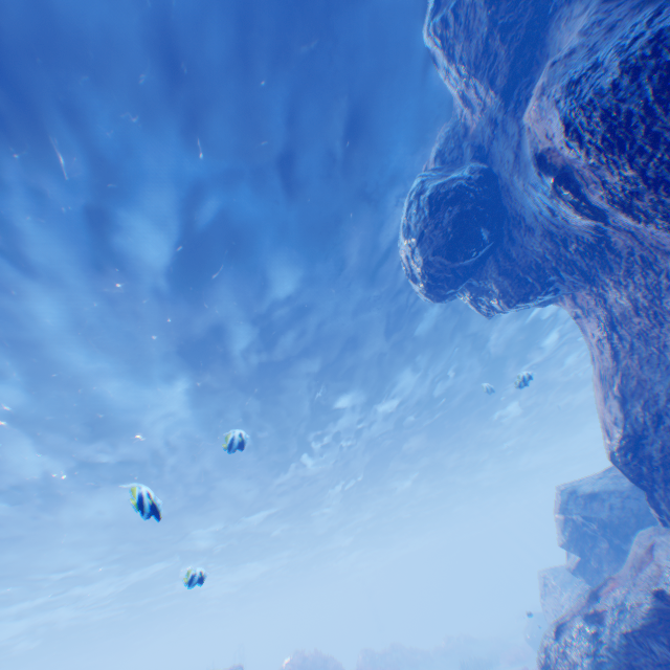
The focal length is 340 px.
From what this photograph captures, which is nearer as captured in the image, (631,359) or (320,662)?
(631,359)

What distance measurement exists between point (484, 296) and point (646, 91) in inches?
188

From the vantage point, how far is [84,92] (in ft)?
21.4

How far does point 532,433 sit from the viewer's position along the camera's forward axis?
32750mm

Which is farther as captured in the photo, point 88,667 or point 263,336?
point 88,667

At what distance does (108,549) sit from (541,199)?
2888 cm

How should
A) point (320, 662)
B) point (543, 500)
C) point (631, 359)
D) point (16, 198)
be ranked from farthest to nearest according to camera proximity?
1. point (543, 500)
2. point (320, 662)
3. point (16, 198)
4. point (631, 359)

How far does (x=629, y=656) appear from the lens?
5527 millimetres

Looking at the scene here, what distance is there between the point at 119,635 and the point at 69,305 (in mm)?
50125

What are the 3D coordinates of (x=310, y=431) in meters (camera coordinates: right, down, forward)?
(-1.38, 5.44, 18.81)

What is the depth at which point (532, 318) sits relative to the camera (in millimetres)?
17578

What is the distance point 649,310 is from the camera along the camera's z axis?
570cm

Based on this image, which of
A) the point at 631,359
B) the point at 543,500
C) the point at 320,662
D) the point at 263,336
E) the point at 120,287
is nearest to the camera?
the point at 631,359

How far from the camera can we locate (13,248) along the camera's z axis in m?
8.02

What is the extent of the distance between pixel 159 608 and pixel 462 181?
48.8m

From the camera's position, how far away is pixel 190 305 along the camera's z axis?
10.6 m

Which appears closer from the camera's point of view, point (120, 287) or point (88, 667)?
point (120, 287)

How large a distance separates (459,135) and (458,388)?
16.1 metres

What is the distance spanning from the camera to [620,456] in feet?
21.1

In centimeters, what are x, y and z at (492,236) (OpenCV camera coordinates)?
(337, -212, 717)

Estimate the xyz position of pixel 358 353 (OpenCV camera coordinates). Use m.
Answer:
(1.06, 0.82, 15.08)

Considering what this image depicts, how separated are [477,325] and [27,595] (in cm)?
3384

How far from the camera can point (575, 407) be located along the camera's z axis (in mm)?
31031
